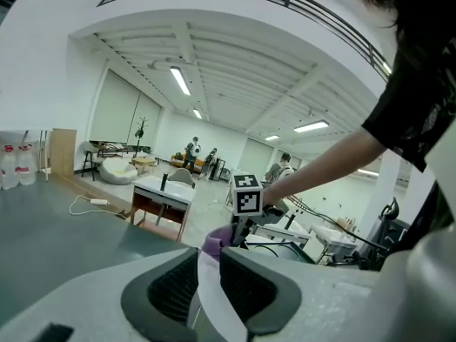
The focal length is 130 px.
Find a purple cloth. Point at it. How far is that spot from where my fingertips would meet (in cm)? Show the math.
Where the fingertips would meet: pixel (219, 244), depth ≈ 11.0 cm
Purple cloth: pixel (218, 238), depth ≈ 34.2 cm
Forward = object depth - fingertip depth = 34.2 - 11.0 = 23.2 cm
Right of the fingertips ≈ 1.6 cm
Down from the fingertips ≈ 9.8 cm
Total distance = √(forward² + right² + down²) = √(23.2² + 1.6² + 9.8²) = 25.2 cm
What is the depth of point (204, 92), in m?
3.409
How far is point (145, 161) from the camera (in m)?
3.723
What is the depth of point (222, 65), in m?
1.983
